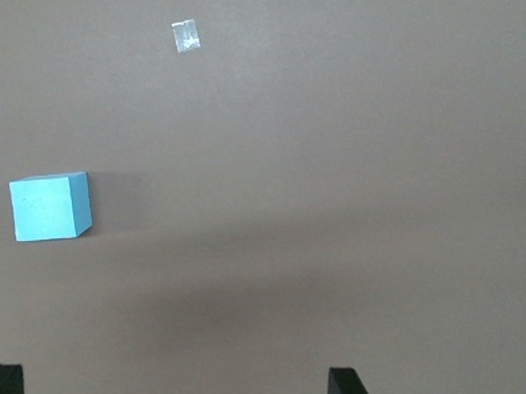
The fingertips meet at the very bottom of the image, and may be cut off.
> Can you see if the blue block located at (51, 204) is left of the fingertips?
yes
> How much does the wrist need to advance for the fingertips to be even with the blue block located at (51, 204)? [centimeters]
~34.3 centimeters
